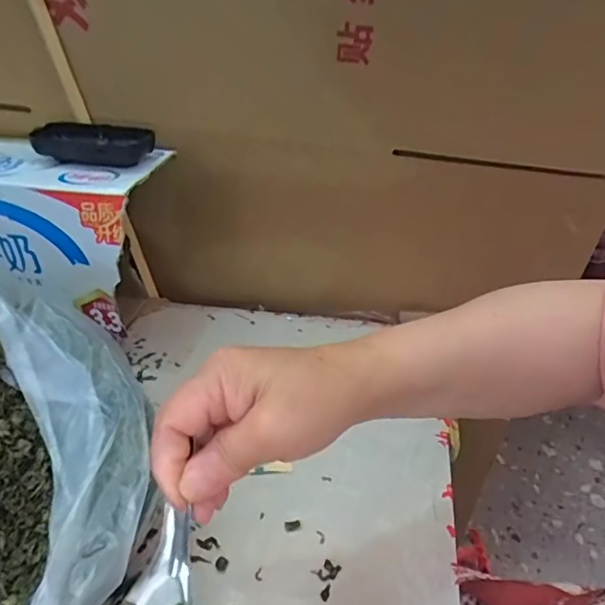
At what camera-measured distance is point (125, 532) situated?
296 millimetres

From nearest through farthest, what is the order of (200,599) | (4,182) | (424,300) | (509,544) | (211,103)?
(200,599) < (4,182) < (211,103) < (424,300) < (509,544)

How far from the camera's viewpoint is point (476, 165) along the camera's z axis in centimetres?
50.2

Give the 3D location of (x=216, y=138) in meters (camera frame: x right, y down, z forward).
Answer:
(-0.092, -0.176, 0.561)

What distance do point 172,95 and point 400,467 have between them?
422 mm

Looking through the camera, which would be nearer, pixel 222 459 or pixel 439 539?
pixel 222 459

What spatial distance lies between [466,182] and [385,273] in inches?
6.04

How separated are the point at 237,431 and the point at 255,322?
38.8cm

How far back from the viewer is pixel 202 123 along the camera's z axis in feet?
1.802

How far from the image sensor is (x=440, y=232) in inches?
21.54

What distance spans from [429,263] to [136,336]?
349 mm

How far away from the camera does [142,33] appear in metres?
0.489

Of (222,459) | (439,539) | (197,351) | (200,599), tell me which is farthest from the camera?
(197,351)

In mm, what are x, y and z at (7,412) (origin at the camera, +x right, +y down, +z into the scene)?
(-211, 78, 373)

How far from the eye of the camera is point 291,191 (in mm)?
581

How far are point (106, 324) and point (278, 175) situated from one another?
241 mm

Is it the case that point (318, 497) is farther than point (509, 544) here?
No

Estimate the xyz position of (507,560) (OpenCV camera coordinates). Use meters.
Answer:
(0.404, 0.509, 1.030)

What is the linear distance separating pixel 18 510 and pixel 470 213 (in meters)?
0.462

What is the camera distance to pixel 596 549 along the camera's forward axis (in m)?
1.069

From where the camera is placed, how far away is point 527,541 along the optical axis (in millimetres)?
1076

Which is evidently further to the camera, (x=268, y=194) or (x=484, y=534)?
(x=484, y=534)

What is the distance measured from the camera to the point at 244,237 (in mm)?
663
